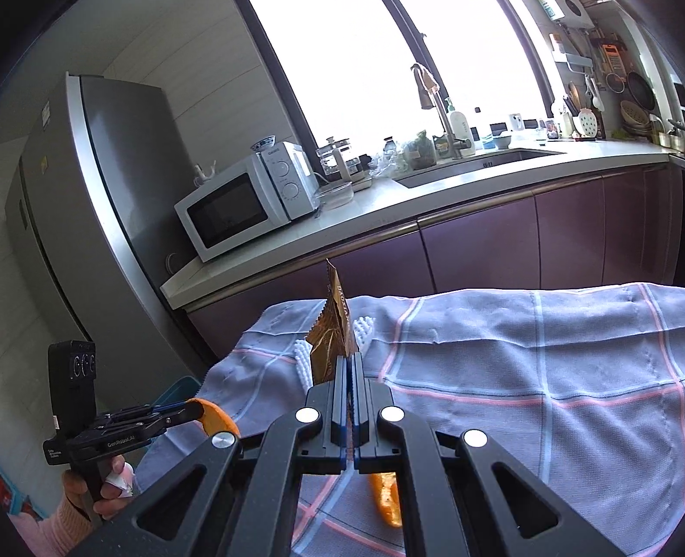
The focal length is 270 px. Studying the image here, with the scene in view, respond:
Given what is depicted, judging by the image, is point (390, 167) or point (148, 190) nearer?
point (148, 190)

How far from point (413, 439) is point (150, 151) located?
1.171 meters

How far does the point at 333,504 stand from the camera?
159 mm

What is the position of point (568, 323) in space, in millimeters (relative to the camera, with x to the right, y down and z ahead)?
(238, 42, 202)

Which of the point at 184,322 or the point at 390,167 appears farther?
the point at 390,167

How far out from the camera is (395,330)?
317mm

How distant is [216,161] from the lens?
1.017m

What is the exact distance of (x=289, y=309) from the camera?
47.0cm

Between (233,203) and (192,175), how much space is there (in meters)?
0.487

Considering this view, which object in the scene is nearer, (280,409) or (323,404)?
(323,404)

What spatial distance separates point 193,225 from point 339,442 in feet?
3.066

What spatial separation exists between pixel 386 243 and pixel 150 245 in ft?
2.392

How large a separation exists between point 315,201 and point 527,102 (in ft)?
4.281

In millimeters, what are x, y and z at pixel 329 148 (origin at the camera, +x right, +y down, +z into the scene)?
(-49, -505, 954)

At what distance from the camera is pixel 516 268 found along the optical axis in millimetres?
621

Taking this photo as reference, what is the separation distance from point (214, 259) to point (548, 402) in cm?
99.7

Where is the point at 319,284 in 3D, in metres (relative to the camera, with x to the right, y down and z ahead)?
(-0.058, 0.015, 0.662)

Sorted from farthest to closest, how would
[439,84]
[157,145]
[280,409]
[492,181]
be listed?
[439,84] > [157,145] > [492,181] > [280,409]

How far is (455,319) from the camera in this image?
0.285 meters

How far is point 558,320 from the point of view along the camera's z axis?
0.213 meters

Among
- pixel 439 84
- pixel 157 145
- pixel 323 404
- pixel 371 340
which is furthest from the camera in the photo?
pixel 439 84

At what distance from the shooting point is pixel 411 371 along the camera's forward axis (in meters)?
0.261

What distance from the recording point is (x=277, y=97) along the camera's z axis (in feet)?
3.060
